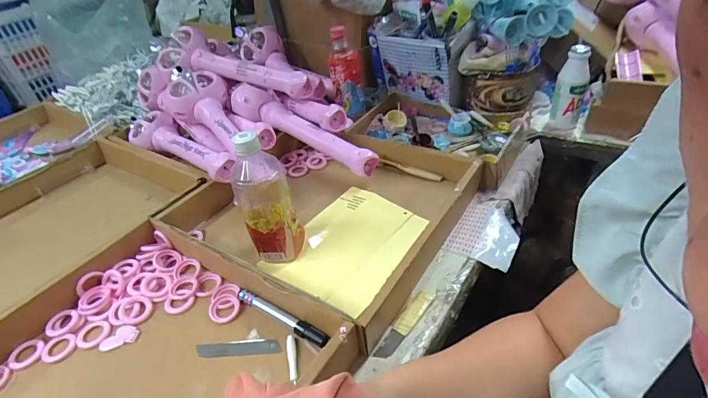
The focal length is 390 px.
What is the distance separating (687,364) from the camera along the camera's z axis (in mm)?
196

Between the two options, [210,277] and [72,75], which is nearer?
[210,277]

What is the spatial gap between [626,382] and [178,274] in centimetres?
50.3

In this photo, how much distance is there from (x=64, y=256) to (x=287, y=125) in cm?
42.5

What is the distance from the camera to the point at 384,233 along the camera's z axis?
569 mm

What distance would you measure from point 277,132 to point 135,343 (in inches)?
16.73

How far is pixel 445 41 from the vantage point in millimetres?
706

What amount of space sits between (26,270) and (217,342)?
0.393 meters

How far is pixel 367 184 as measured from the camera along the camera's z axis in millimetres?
654

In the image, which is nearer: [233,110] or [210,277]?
[210,277]

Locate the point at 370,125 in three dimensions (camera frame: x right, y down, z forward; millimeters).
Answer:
(34, -147, 772)

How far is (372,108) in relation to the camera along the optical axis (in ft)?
2.629

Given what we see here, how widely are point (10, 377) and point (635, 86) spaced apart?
3.263 ft

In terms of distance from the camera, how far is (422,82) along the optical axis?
0.790m

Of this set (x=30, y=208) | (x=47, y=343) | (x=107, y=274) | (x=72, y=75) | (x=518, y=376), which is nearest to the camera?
(x=518, y=376)

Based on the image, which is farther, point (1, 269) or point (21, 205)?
point (21, 205)

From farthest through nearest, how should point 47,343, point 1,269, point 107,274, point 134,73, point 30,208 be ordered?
1. point 134,73
2. point 30,208
3. point 1,269
4. point 107,274
5. point 47,343

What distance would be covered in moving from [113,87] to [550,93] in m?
0.987

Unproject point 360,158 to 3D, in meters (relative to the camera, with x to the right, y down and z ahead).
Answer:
(0.010, -0.066, 0.626)

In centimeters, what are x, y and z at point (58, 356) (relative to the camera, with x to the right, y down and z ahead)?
(-34.9, 18.6, 45.8)

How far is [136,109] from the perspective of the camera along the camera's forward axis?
893mm

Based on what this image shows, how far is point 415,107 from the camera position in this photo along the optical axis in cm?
84.2

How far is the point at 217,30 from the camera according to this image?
137.1cm
